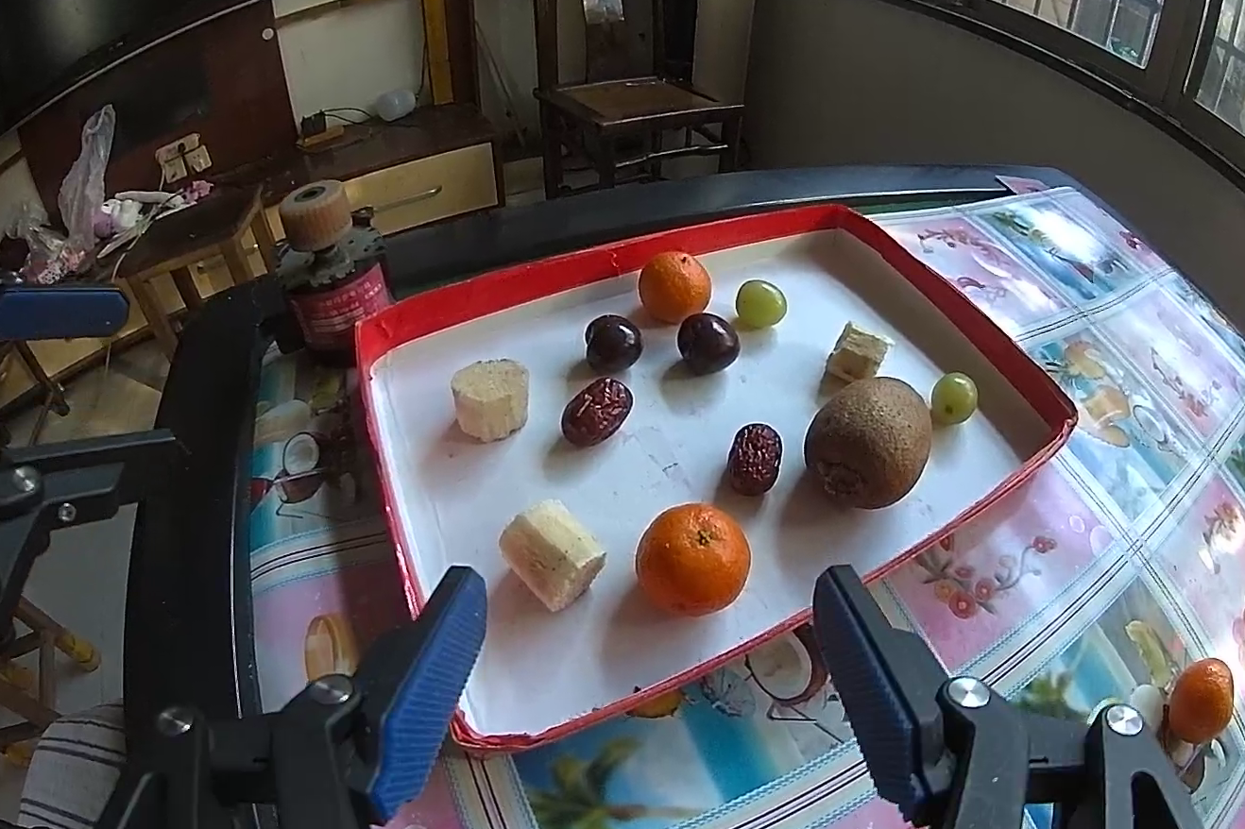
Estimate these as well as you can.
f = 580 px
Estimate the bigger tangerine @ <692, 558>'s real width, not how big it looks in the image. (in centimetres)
3.6
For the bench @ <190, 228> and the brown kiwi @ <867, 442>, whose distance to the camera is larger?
bench
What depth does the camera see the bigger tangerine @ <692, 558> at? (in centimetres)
17.1
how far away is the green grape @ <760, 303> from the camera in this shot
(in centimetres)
27.8
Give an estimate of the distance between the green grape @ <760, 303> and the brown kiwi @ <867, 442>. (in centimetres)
10.7
